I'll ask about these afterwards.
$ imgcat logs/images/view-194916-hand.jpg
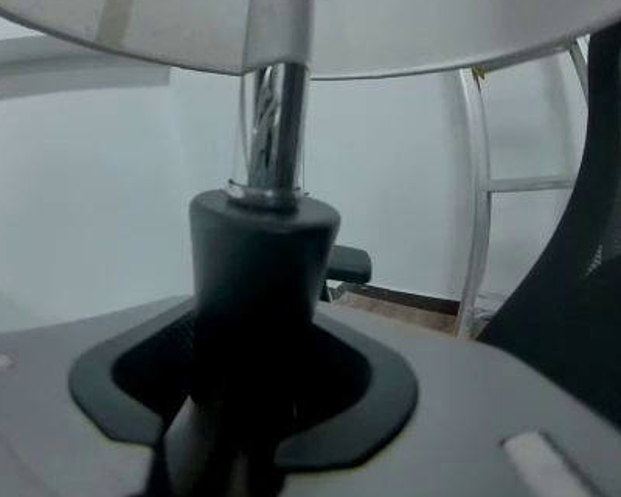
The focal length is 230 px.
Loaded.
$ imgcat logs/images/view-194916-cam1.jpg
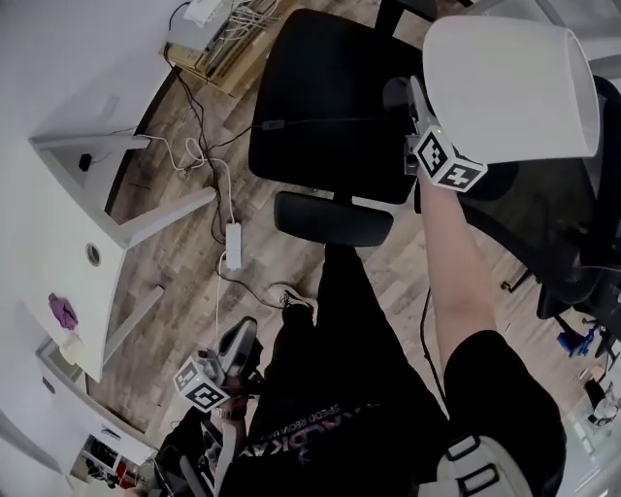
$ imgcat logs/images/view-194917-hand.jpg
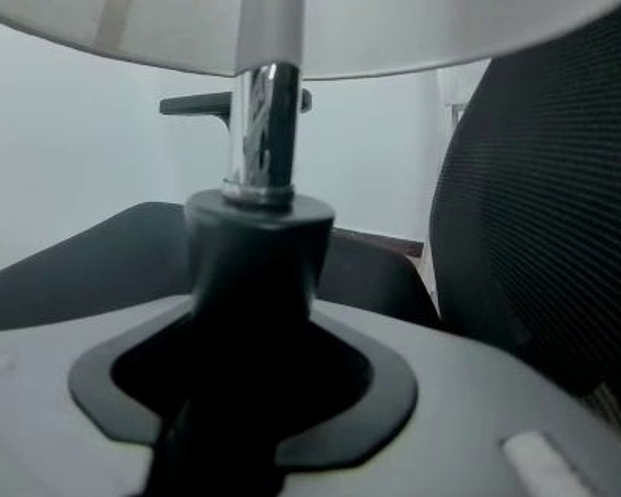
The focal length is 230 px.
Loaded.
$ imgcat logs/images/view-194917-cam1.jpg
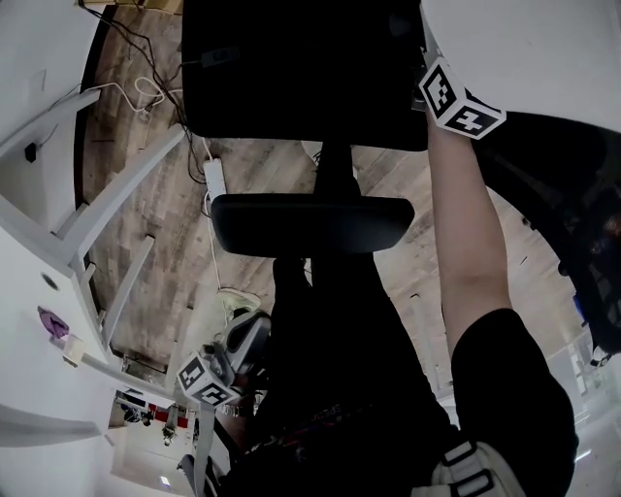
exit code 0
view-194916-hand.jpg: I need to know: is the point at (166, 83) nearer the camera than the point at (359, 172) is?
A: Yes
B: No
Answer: A
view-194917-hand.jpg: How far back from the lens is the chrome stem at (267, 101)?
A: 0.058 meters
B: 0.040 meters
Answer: A
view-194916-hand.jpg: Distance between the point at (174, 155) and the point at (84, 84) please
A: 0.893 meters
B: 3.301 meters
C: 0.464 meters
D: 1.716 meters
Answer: C
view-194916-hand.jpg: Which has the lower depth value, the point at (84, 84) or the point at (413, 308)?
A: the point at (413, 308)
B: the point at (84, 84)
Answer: B
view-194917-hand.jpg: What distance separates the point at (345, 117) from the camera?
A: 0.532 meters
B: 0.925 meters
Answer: B
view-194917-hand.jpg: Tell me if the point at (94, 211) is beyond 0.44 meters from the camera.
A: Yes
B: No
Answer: A
